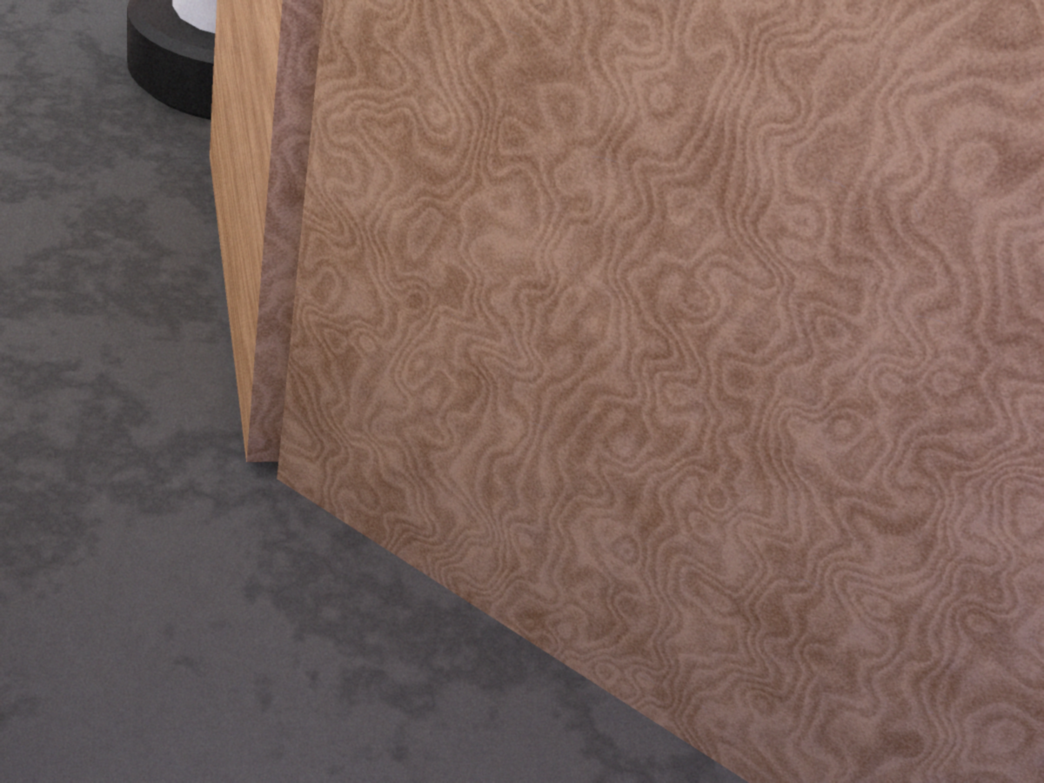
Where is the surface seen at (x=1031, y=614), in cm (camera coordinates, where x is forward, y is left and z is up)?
(32.5, -12.0, -5.3)

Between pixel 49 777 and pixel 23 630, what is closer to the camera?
pixel 49 777

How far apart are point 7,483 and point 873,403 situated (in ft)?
0.908

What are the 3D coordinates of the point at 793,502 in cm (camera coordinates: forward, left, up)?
(34.9, -6.9, -2.8)

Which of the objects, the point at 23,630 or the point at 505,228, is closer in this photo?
the point at 505,228

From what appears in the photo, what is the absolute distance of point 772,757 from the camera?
1.296ft

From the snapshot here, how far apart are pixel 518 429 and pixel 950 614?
12.7 cm

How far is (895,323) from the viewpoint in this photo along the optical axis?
1.015 feet

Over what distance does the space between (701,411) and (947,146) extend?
0.318 ft

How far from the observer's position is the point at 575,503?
392 millimetres

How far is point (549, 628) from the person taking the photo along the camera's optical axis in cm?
42.3

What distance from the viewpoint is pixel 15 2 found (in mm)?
692

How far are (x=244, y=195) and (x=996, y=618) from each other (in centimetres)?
27.3

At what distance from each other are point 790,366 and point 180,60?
0.389 m

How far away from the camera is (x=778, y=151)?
306 millimetres

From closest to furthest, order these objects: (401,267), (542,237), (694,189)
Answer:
1. (694,189)
2. (542,237)
3. (401,267)

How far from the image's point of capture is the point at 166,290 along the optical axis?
535 mm

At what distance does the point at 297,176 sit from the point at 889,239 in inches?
6.96

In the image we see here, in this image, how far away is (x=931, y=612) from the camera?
340 millimetres

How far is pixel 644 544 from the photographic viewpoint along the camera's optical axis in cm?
38.4

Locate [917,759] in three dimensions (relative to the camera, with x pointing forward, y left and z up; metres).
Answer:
(0.365, -0.105, -0.097)

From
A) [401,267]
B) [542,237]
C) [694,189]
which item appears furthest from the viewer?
[401,267]
